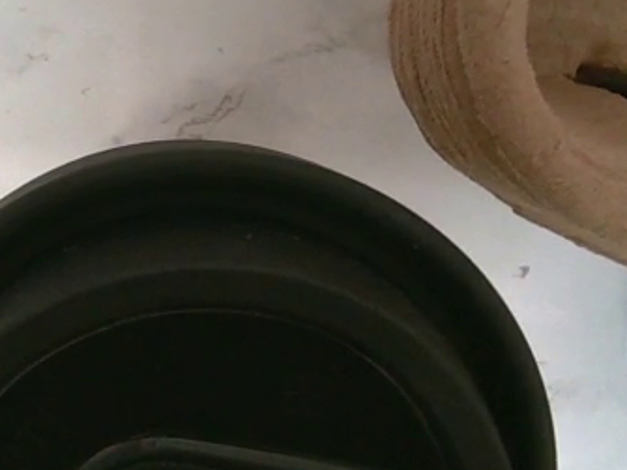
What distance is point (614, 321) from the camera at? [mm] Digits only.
214

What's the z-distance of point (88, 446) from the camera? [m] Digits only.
0.076

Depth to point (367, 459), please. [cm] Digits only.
8.1

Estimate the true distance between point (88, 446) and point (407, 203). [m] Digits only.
0.138

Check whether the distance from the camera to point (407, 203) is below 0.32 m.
yes

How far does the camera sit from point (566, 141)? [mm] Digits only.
114

